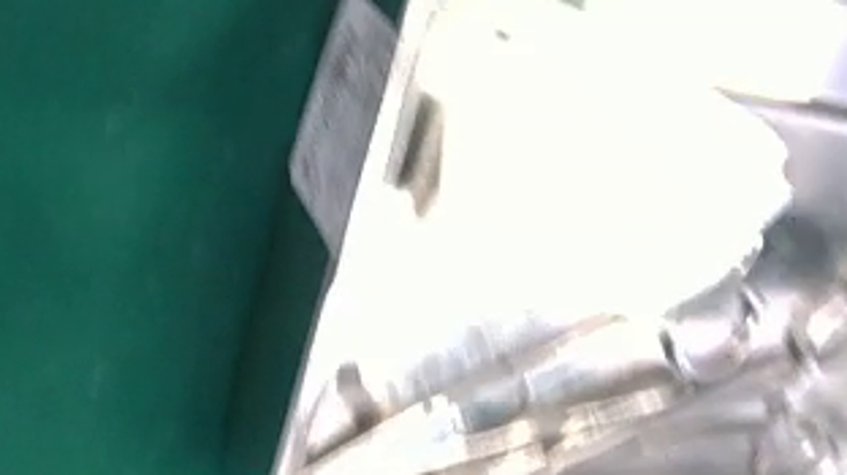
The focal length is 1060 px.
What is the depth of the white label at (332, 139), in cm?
19.0
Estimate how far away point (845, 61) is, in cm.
25.2
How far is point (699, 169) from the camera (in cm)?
23.7
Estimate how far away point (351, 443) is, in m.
0.250
